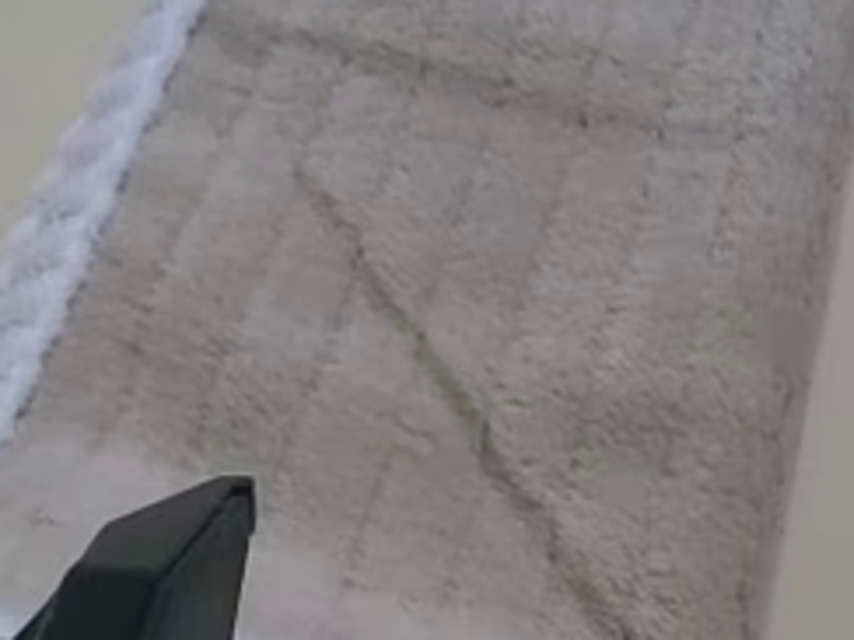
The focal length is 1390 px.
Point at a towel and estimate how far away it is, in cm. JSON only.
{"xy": [425, 229], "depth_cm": 20.0}
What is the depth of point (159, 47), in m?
0.211
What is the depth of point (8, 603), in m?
0.163
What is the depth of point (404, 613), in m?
0.173
